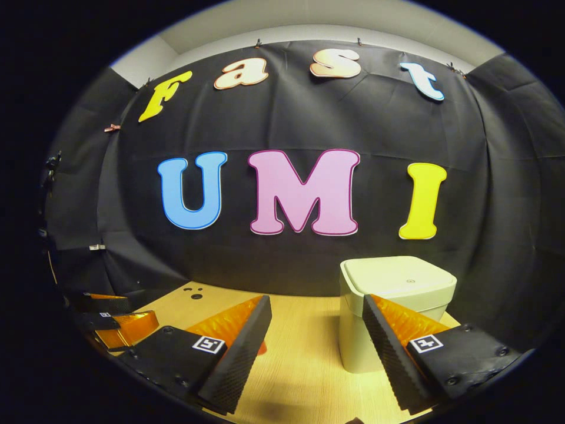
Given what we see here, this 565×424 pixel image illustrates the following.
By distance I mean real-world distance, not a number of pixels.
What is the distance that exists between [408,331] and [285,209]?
21.70 inches

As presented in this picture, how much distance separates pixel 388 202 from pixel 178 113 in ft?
2.891

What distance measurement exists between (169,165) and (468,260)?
132.3 cm

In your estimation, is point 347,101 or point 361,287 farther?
point 347,101

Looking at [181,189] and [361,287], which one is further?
[181,189]

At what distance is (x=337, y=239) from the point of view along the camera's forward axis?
60.5cm

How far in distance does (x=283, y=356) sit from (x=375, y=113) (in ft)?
2.918

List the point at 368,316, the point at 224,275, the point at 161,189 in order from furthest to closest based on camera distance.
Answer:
1. the point at 224,275
2. the point at 161,189
3. the point at 368,316

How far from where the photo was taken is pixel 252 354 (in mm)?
78

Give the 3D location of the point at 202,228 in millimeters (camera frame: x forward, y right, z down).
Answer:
(678, -308, 66)

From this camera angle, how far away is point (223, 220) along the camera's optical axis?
2.164 feet

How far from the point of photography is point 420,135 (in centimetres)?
47.0

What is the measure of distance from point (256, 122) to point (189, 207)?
16.39 inches

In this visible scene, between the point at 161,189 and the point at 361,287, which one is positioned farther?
the point at 161,189

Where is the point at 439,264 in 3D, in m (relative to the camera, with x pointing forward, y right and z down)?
(0.538, 0.623, 0.240)

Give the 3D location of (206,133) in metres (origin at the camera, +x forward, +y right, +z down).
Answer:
(0.594, -0.286, -0.316)

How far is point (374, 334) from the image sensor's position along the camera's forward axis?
0.087 meters

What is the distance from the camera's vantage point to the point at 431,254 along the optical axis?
540 millimetres

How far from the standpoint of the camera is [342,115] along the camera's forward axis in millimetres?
521

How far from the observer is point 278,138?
1.860ft

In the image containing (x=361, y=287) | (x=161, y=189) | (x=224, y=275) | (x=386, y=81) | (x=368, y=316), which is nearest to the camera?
(x=368, y=316)

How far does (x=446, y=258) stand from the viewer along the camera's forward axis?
0.525 meters

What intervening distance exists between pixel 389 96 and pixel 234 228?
0.780 meters
